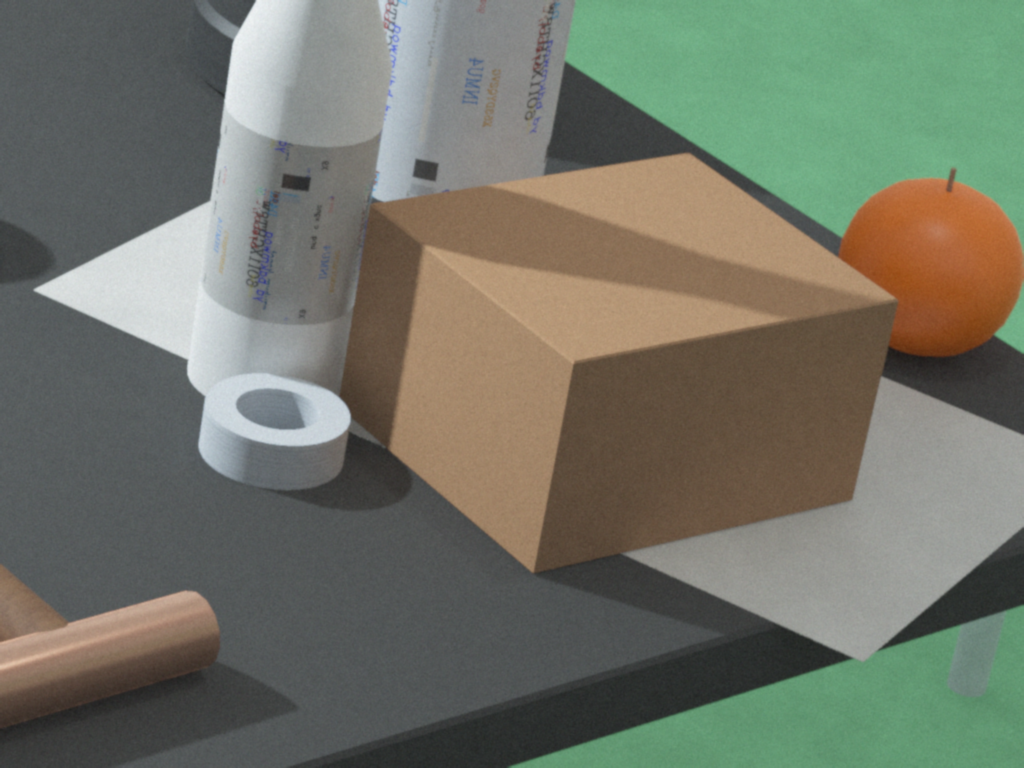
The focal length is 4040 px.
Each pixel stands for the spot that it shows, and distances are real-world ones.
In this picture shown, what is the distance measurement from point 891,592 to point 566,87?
44.1 centimetres

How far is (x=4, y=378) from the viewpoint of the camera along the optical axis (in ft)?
5.052

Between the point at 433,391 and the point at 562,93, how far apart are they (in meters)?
0.387

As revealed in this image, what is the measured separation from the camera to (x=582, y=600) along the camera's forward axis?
4.802ft

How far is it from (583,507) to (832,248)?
1.082ft

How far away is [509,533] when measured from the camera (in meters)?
1.481

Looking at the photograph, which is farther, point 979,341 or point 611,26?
point 611,26

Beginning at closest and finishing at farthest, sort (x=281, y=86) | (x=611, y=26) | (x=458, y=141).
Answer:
1. (x=281, y=86)
2. (x=458, y=141)
3. (x=611, y=26)

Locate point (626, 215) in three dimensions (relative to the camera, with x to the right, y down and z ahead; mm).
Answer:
(44, -65, 1548)

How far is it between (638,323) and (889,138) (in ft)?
7.353

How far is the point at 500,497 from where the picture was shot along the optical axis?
148.2cm

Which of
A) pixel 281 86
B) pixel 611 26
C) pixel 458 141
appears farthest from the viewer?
pixel 611 26

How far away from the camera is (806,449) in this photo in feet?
5.024

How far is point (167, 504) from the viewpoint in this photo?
1.476 m

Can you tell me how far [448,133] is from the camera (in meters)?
1.618

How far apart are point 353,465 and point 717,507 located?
13.8 cm

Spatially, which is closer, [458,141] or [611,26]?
[458,141]

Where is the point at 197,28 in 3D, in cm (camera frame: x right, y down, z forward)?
(-14.0, -15.9, 180.5)

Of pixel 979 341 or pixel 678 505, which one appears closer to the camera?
pixel 678 505

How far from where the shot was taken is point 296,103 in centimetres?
148.6

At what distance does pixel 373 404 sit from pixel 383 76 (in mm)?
129

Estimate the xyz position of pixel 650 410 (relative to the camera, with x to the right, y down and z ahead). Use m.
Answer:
(0.050, 0.010, 1.469)

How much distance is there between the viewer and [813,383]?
1.515 m
